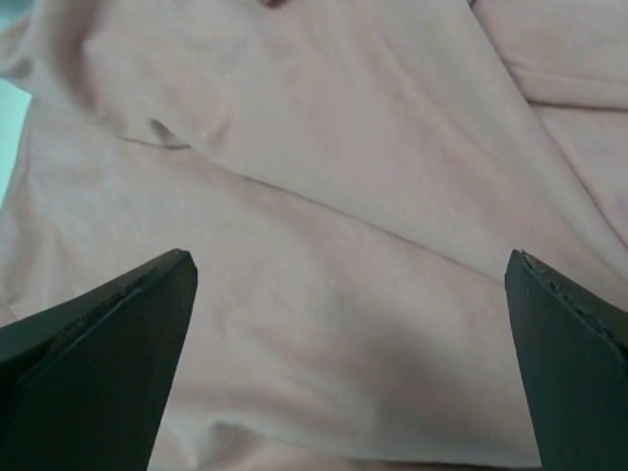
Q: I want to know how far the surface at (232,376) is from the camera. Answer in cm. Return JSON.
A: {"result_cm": 26.9}
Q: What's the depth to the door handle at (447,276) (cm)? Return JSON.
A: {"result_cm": null}
